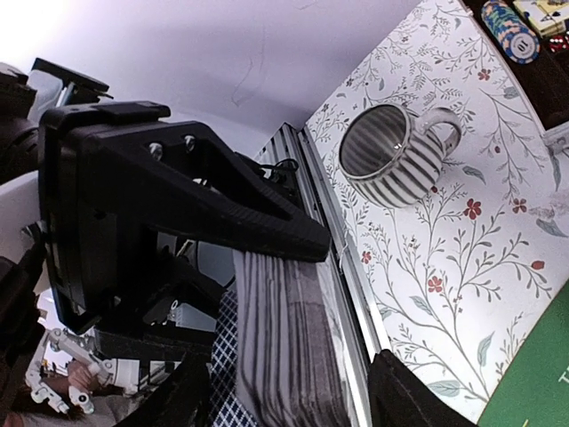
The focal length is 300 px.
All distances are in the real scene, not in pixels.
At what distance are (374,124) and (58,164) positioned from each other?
0.277m

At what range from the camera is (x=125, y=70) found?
48.7 cm

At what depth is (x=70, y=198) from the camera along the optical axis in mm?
79

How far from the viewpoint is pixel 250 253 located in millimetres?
92

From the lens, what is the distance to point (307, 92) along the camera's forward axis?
1.872ft

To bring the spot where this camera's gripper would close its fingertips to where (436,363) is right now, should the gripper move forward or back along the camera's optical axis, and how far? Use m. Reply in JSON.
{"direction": "forward", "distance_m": 0.120}

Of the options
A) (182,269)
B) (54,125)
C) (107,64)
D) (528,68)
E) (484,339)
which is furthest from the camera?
(107,64)

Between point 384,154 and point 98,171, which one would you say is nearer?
point 98,171

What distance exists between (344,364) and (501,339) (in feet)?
0.547

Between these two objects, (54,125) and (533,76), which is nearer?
(54,125)

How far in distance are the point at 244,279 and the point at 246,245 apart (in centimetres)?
1.1

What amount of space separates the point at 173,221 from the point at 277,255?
0.033 metres

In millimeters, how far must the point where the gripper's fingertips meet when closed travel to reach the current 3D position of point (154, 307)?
61

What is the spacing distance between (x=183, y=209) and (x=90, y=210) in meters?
0.036

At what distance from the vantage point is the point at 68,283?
0.093 m

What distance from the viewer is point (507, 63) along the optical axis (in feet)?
0.704

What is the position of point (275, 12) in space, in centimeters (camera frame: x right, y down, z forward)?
(-1.9, -34.9, 45.2)

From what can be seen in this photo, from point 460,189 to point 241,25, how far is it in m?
0.444

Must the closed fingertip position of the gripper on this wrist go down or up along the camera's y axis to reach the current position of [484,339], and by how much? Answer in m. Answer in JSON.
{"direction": "down", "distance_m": 0.048}

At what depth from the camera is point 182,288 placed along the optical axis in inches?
5.36

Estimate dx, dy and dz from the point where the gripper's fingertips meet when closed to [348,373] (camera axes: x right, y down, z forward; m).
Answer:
(0.064, 0.116, 0.188)

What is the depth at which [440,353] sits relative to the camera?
0.215 metres

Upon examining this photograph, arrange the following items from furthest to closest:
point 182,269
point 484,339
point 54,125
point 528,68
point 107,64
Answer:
point 107,64, point 528,68, point 484,339, point 182,269, point 54,125

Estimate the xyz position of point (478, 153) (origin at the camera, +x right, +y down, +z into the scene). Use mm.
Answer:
(188, -57, 251)

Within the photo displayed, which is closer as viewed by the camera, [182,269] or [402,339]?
[182,269]

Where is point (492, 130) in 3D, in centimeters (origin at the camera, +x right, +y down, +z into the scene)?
(20.4, -8.1, 24.5)

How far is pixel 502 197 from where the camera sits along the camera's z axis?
21.9 centimetres
